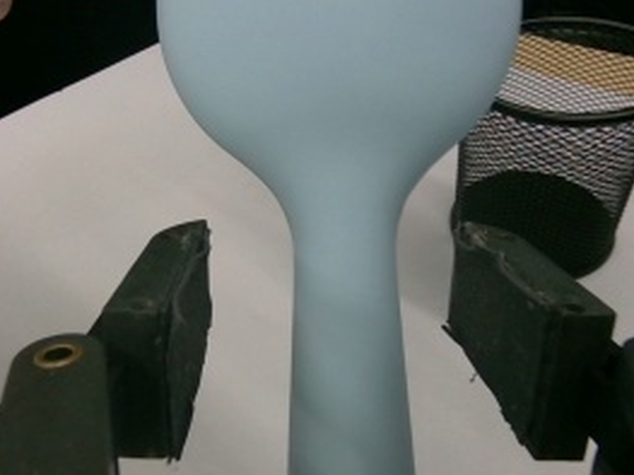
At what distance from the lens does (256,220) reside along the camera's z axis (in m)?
0.318

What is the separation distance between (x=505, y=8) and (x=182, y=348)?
0.083 metres

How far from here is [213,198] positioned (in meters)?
0.337

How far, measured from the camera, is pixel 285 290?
0.277 m

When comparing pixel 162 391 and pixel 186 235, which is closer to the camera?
pixel 162 391

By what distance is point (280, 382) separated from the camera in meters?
0.239

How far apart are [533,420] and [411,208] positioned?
243 mm

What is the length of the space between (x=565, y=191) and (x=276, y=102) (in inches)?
6.73

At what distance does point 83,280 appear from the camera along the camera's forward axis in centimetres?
29.6

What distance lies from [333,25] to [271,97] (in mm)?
17

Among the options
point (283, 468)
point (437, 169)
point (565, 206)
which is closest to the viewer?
point (283, 468)

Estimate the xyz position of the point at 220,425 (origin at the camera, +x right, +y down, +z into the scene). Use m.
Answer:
(-0.042, 0.082, 0.227)

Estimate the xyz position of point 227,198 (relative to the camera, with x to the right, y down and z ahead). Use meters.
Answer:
(-0.058, -0.025, 0.335)

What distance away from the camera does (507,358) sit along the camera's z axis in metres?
0.081

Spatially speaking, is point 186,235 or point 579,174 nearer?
point 186,235

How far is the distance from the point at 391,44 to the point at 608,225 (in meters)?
0.200

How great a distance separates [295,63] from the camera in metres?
0.094

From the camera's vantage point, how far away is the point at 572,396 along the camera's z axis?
7.3 centimetres

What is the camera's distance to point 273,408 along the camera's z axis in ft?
0.754

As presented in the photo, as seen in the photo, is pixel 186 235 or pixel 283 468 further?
pixel 283 468

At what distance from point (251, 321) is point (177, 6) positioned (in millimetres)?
188

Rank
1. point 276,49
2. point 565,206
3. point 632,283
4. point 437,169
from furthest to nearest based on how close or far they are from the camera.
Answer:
point 437,169 > point 632,283 > point 565,206 > point 276,49

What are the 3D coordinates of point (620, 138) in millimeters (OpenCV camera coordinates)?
(116, -38, 206)
